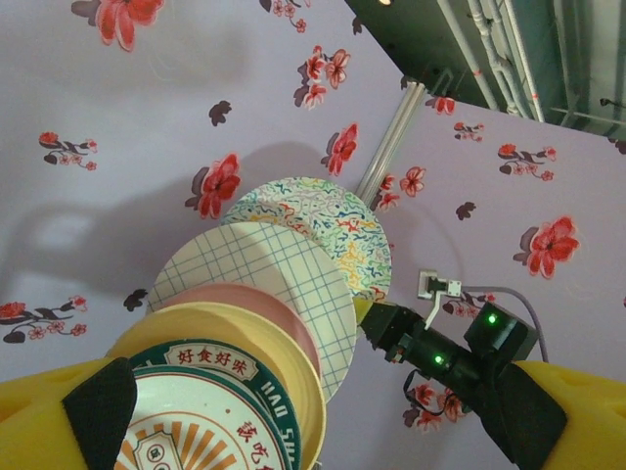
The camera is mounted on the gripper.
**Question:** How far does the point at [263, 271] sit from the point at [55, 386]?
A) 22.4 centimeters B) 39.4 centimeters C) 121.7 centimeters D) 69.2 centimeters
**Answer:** B

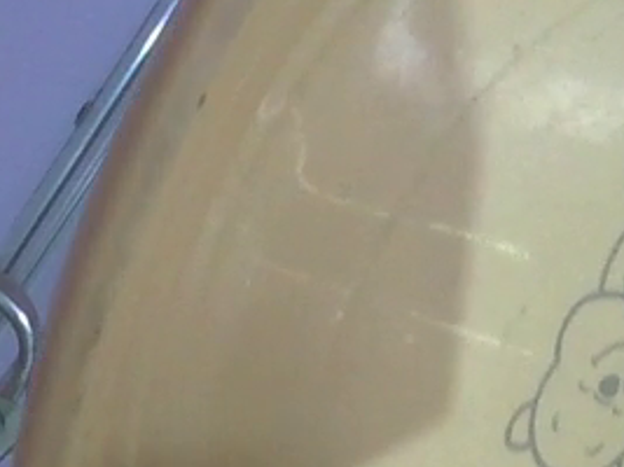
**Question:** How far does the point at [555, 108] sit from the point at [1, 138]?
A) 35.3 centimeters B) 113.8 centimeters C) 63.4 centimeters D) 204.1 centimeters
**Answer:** C

